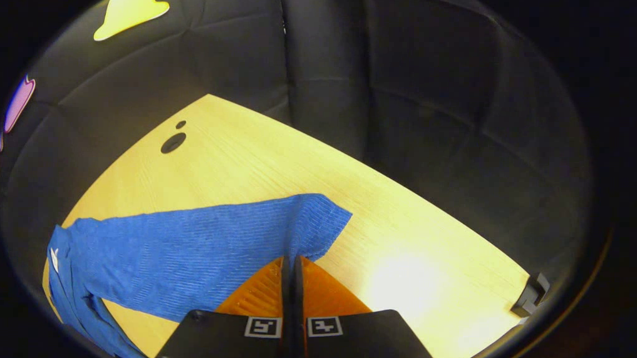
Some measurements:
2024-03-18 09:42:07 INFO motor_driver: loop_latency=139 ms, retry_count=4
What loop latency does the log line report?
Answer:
139 ms
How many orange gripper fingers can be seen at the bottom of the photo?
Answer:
Two
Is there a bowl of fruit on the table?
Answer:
No
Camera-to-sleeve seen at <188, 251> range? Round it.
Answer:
0.15 m
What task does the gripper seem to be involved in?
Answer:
Handling or folding a garment
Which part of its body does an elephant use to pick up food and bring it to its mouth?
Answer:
An elephant uses its trunk to pick up food and bring it to its mouth.
